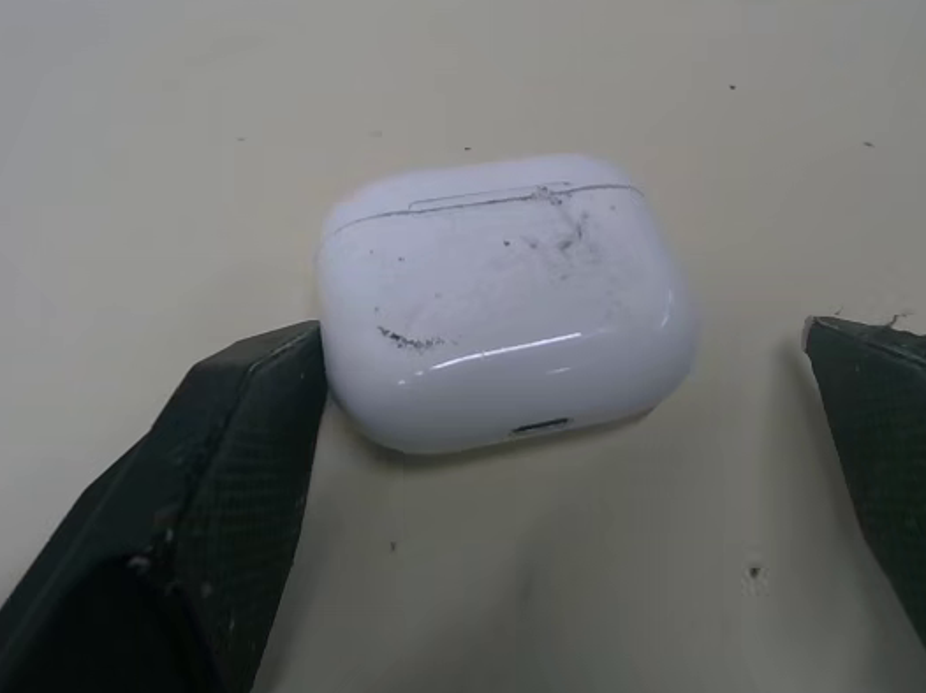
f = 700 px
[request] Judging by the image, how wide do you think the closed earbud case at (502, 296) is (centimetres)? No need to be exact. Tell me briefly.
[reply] For the closed earbud case at (502, 296), the width is 5 cm.
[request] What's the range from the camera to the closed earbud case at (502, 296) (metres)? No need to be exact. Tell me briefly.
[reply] The camera sees the closed earbud case at (502, 296) at a depth of 0.09 m.
